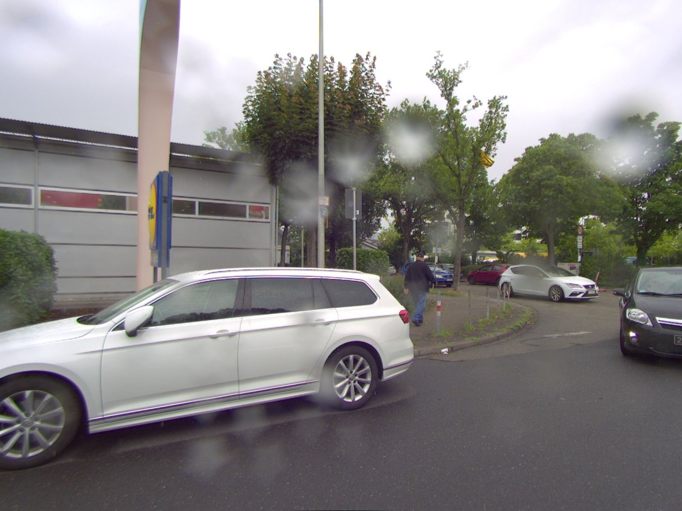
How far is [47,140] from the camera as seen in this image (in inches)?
514

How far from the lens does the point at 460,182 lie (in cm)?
1859

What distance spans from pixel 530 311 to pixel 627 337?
5.67 metres

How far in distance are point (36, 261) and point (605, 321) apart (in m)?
12.9

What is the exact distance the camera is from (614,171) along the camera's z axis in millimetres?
25197

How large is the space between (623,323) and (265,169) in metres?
8.79

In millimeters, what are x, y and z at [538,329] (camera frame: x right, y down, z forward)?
(4410, 1584, 9321)

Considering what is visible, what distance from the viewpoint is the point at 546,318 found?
10790 millimetres

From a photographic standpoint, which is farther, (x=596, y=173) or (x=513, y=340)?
(x=596, y=173)

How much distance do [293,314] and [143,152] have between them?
25.3 ft

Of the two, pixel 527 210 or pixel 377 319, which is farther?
pixel 527 210

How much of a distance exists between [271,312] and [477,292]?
1618 cm

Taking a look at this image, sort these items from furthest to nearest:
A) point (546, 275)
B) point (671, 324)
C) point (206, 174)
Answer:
1. point (546, 275)
2. point (206, 174)
3. point (671, 324)

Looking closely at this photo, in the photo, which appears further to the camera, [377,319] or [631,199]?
[631,199]

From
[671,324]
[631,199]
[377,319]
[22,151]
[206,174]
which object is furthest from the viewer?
[631,199]

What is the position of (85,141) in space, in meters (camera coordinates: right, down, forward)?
(-8.01, -3.43, 13.26)

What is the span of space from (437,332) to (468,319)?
6.26 ft

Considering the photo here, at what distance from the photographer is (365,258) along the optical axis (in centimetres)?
1788

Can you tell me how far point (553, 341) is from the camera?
7.79 m

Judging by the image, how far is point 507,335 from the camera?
342 inches

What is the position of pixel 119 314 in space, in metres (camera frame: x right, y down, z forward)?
(-1.83, 0.46, 3.48)

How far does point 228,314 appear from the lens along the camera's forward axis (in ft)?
12.7

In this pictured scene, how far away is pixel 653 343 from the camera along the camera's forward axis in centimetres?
641
